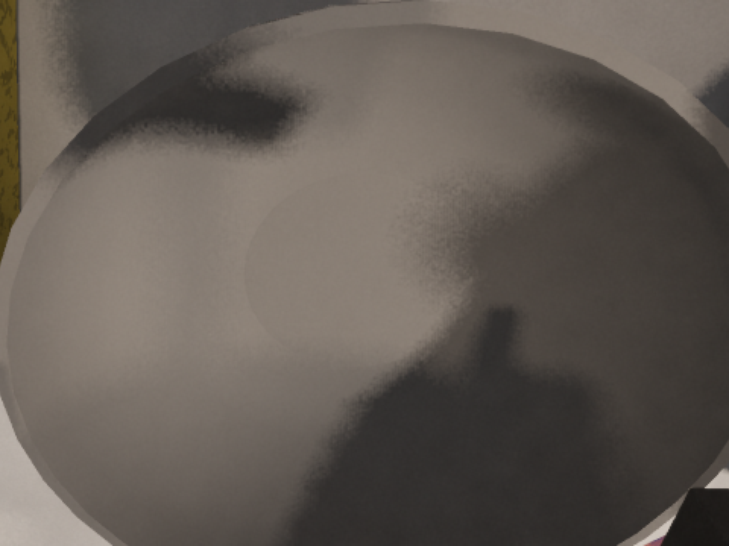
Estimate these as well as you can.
Q: how far are the fingertips from the bowl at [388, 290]? (in millimetres)
84mm

Lateral offset, tool tip to the spot at [170, 527]? (in millimetres)
33mm left

alignment move for the spot at [176, 11]? (in millimetres)
28mm left, 56mm up

remaining end effector advance to the spot at [176, 11]? (in millimetres)
84mm

Tool tip moves 27mm along its heading. Still short of the spot at [170, 527] afterwards?
Yes

Should the arm shift up or down, in the image from its camera, to be aimed at the spot at [170, 527]?
Down

